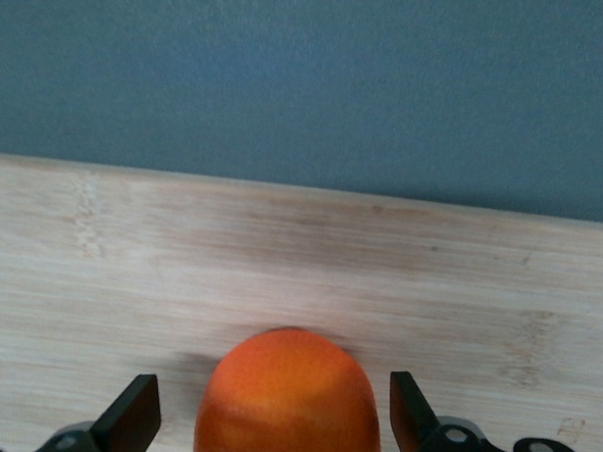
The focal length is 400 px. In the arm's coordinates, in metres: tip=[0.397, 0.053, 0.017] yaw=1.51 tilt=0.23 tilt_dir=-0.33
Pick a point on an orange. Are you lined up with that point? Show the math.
Orange: at (288, 415)
Where the gripper would land: (279, 382)
Offset right in the picture ≈ 0.008 m
Offset up in the picture ≈ 0.021 m, ignoring height (the point only appears below the landing spot because of the viewpoint)
Picture right, in the arm's axes = (cos(yaw), sin(yaw)) = (cos(1.51), sin(1.51)) = (0.061, 0.998)
Picture up, in the arm's axes = (-sin(yaw), cos(yaw)) = (-0.998, 0.061)
Move = offset right × picture right + offset up × picture up = 0.008 × (0.061, 0.998) + 0.021 × (-0.998, 0.061) = (-0.020, 0.009) m
Target = tip + move = (0.397, 0.053) + (-0.020, 0.009) = (0.377, 0.062) m
Length of the move = √((-0.020)² + 0.009²) = 0.022 m
Lined up (within 0.02 m)? 0.022 ≥ 0.02, so no
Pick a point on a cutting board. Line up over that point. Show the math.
Cutting board: at (112, 274)
Where the gripper would land: (279, 382)
Offset right in the picture ≈ -0.067 m
Offset up in the picture ≈ 0.051 m
Picture right, in the arm's axes = (cos(yaw), sin(yaw)) = (cos(1.51), sin(1.51)) = (0.061, 0.998)
Picture up, in the arm's axes = (-sin(yaw), cos(yaw)) = (-0.998, 0.061)
Move = offset right × picture right + offset up × picture up = -0.067 × (0.061, 0.998) + 0.051 × (-0.998, 0.061) = (-0.055, -0.064) m
Target = tip + move = (0.397, 0.053) + (-0.055, -0.064) = (0.342, -0.011) m
Length of the move = √((-0.055)² + (-0.064)²) = 0.084 m
Already lined up (within 0.02 m)? 0.084 ≥ 0.02, so no
